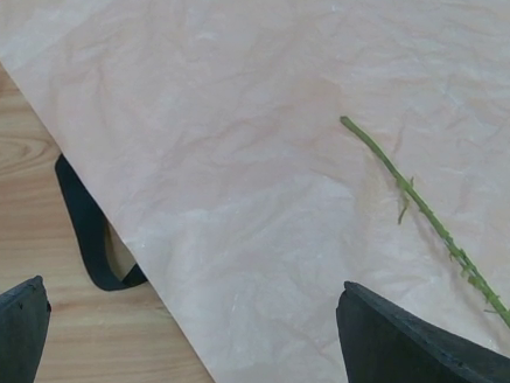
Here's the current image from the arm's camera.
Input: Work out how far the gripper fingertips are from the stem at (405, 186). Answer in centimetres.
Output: 25.9 cm
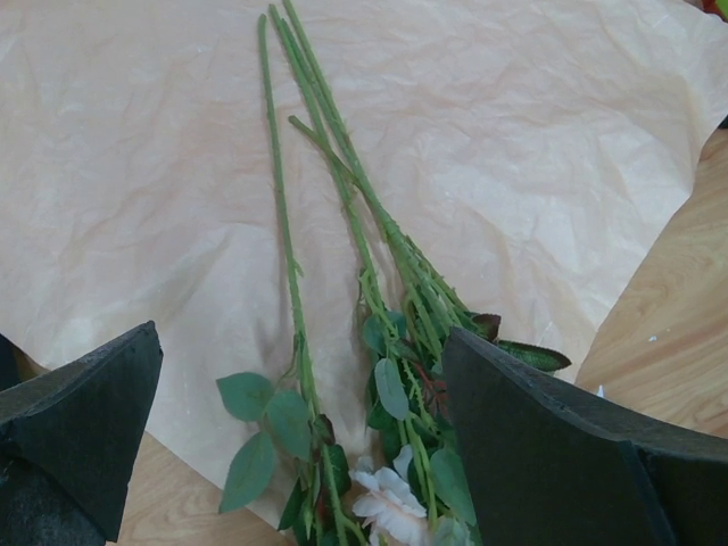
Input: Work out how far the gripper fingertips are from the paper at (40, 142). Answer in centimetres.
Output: 28.2 cm
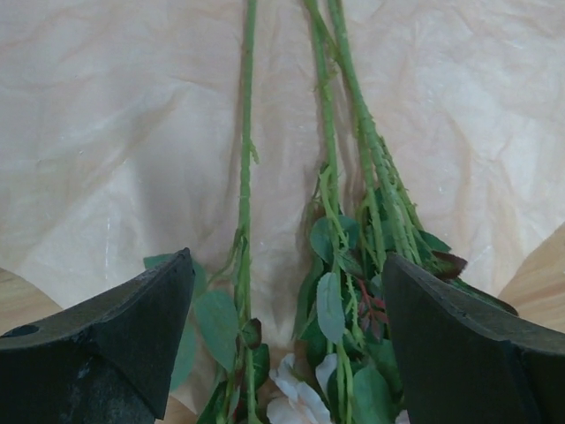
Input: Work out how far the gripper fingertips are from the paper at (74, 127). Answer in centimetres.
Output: 13.5 cm
